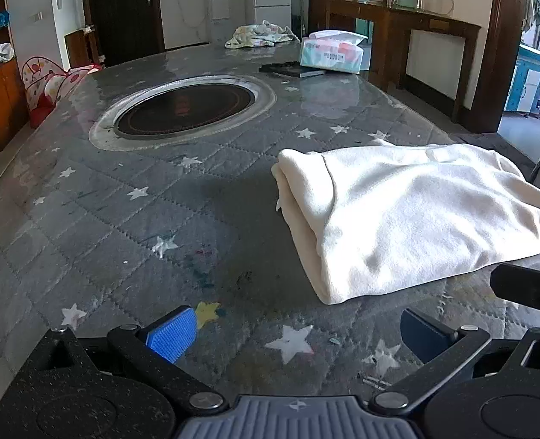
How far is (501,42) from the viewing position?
1.39 meters

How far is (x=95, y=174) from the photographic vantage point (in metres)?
0.34

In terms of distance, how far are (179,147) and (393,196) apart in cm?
25.5

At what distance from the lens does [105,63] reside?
3.55 m

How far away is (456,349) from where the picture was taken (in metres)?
0.07

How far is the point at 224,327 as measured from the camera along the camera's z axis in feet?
0.62

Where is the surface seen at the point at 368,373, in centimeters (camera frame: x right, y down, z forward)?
(5.4, 8.7, 15.9)

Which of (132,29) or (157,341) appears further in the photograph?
(132,29)

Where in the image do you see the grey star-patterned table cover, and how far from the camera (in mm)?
[134, 222], 268 mm

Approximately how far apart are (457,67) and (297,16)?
2.61m

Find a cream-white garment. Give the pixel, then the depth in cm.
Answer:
(416, 218), 22.2 cm

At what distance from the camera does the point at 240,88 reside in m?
0.54

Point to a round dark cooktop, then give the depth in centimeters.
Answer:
(184, 110), 47.3 centimeters

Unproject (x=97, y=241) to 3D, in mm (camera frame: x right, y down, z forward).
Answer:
(-154, 18, 253)

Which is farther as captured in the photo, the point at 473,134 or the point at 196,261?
the point at 473,134

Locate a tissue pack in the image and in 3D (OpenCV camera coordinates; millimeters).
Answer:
[331,53], at (113, -321, 546)

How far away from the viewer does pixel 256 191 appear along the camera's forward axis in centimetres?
29.2

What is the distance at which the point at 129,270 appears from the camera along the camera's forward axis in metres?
0.23

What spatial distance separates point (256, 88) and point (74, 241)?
1.314 feet

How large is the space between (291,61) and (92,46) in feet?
12.25

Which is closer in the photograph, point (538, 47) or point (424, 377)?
point (424, 377)
